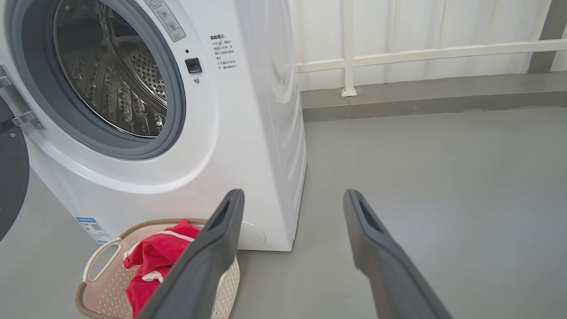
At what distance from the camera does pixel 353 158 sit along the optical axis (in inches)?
38.08

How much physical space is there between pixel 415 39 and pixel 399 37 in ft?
0.24

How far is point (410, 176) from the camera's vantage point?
2.715 ft

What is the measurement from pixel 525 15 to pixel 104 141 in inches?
63.83

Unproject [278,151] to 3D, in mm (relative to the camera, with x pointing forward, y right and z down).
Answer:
(535, -11, -16)

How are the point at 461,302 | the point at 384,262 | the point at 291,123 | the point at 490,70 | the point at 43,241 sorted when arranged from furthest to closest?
the point at 490,70
the point at 43,241
the point at 291,123
the point at 461,302
the point at 384,262

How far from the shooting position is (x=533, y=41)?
3.542 feet

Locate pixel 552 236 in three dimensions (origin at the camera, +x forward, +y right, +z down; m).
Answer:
(0.564, 0.646, 0.182)

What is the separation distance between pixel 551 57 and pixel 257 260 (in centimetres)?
168.2

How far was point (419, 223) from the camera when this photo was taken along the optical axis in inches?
26.05

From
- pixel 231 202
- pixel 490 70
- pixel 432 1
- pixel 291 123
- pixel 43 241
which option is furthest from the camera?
pixel 490 70

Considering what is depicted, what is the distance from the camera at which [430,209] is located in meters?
0.70

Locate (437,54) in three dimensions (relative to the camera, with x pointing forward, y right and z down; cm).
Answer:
(119.2, 71.6, -48.8)

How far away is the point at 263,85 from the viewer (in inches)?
17.52

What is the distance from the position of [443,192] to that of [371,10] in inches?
35.06

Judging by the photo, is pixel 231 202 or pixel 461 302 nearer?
pixel 231 202

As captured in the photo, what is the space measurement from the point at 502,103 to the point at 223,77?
1.27 m

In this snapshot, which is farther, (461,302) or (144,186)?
(144,186)

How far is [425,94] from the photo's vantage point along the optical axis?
1189 mm

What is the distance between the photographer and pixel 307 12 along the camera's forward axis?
122.2 cm

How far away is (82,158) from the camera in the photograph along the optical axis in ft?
1.88

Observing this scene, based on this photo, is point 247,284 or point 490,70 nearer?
point 247,284

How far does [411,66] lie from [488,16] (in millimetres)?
355
